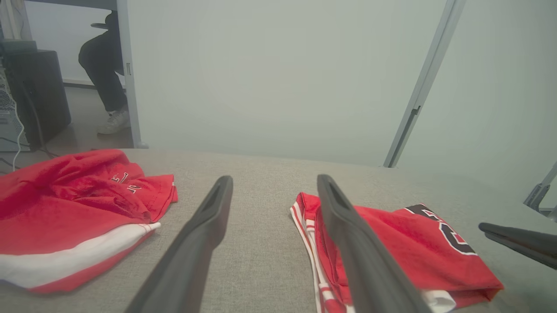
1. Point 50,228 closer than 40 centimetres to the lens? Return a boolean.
true
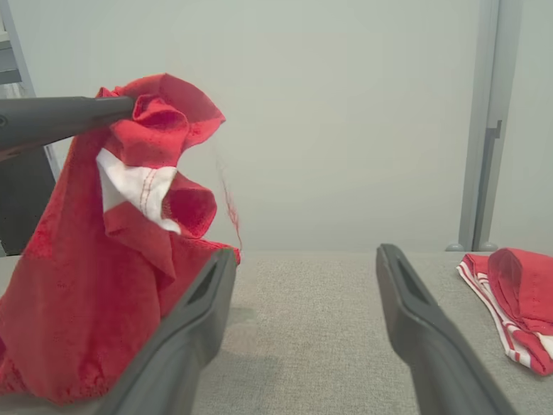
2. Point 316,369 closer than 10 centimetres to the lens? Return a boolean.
false
